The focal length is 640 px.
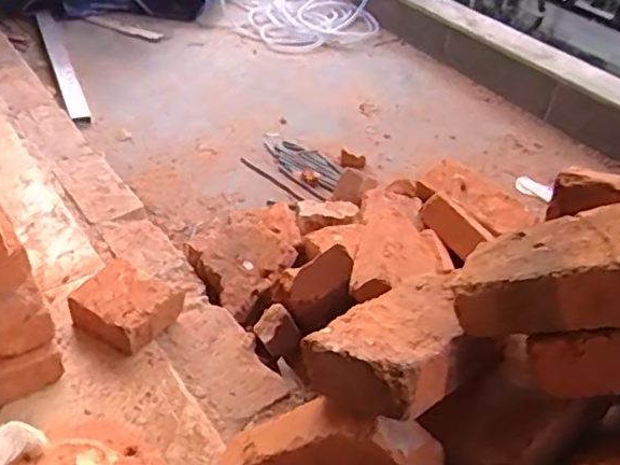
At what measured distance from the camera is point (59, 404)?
0.713 meters

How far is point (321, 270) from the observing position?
0.739 metres

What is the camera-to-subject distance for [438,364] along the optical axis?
0.485m

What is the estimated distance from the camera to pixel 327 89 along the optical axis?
1465 mm

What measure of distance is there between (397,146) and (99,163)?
59.5cm

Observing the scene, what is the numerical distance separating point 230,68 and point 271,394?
0.969 m

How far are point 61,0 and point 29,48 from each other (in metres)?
0.206

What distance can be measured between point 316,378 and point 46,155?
0.760 meters

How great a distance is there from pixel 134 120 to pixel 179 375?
0.680 metres

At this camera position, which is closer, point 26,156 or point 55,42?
point 26,156

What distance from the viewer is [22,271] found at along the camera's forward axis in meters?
0.616

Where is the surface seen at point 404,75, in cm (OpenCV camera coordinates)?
(22.6, -37.6, 153.6)

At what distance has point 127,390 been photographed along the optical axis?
73.1 centimetres

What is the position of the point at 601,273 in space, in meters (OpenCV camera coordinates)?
(0.196, 0.028, 0.432)

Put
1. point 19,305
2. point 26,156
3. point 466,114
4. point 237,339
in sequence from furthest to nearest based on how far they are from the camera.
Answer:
point 466,114 → point 26,156 → point 237,339 → point 19,305

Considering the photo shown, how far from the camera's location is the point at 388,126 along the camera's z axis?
1.375m

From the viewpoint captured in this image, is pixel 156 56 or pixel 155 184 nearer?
pixel 155 184

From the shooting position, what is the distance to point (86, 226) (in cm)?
95.2

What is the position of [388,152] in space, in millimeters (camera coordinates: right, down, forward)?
(155, -160, 1273)

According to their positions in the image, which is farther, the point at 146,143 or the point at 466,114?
the point at 466,114

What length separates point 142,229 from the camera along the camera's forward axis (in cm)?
96.4

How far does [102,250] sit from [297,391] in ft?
1.155

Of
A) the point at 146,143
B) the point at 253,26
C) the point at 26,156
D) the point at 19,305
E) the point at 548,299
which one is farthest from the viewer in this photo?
the point at 253,26
